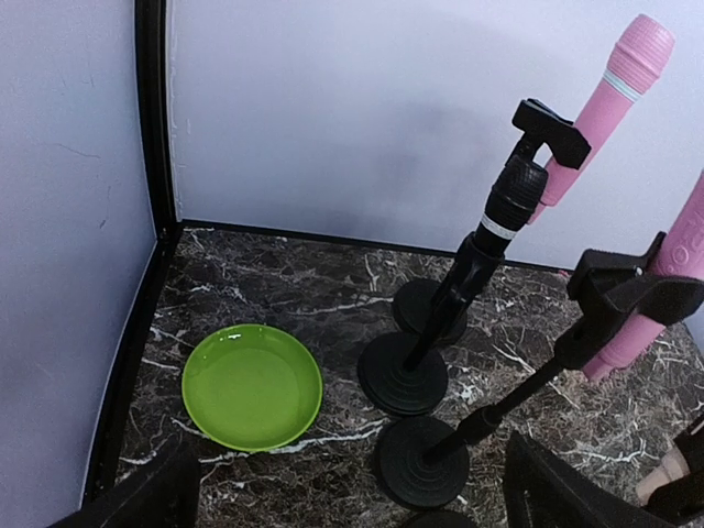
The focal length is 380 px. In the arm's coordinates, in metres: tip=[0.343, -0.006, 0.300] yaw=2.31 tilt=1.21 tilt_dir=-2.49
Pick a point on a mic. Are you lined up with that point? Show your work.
Mic: pixel (641, 52)
Spot straight below the gripper: below the picture
Offset right in the picture ≈ 0.203 m
Offset up in the picture ≈ 0.220 m
Picture right, in the arm's axes = (cos(yaw), sin(yaw)) = (cos(2.31), sin(2.31)) = (-0.674, 0.739)
Picture up, in the arm's axes = (-sin(yaw), cos(yaw)) = (-0.739, -0.674)
Move = offset right × picture right + offset up × picture up = 0.203 × (-0.674, 0.739) + 0.220 × (-0.739, -0.674) = (-0.299, 0.002) m
Target = tip + move = (0.343, -0.006) + (-0.299, 0.002) = (0.044, -0.004) m
Length of the move = √((-0.299)² + 0.002²) = 0.299 m
Lined up (within 0.02 m)? 0.299 ≥ 0.02, so no
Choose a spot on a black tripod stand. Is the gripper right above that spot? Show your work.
Black tripod stand: pixel (402, 374)
Spot straight below the gripper: below the picture
Offset right in the picture ≈ 0.123 m
Offset up in the picture ≈ 0.180 m
Picture right, in the arm's axes = (cos(yaw), sin(yaw)) = (cos(2.31), sin(2.31)) = (-0.674, 0.739)
Picture up, in the arm's axes = (-sin(yaw), cos(yaw)) = (-0.739, -0.674)
Move = offset right × picture right + offset up × picture up = 0.123 × (-0.674, 0.739) + 0.180 × (-0.739, -0.674) = (-0.216, -0.030) m
Target = tip + move = (0.343, -0.006) + (-0.216, -0.030) = (0.127, -0.036) m
Length of the move = √((-0.216)² + (-0.030)²) = 0.218 m
Lined up (within 0.02 m)? 0.218 ≥ 0.02, so no
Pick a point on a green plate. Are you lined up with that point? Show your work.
Green plate: pixel (253, 382)
Spot straight below the gripper: below the picture
Offset right in the picture ≈ -0.042 m
Offset up in the picture ≈ 0.160 m
Picture right, in the arm's axes = (cos(yaw), sin(yaw)) = (cos(2.31), sin(2.31)) = (-0.674, 0.739)
Picture up, in the arm's axes = (-sin(yaw), cos(yaw)) = (-0.739, -0.674)
Move = offset right × picture right + offset up × picture up = -0.042 × (-0.674, 0.739) + 0.160 × (-0.739, -0.674) = (-0.090, -0.139) m
Target = tip + move = (0.343, -0.006) + (-0.090, -0.139) = (0.253, -0.145) m
Length of the move = √((-0.090)² + (-0.139)²) = 0.166 m
Lined up (within 0.02 m)? 0.166 ≥ 0.02, so no
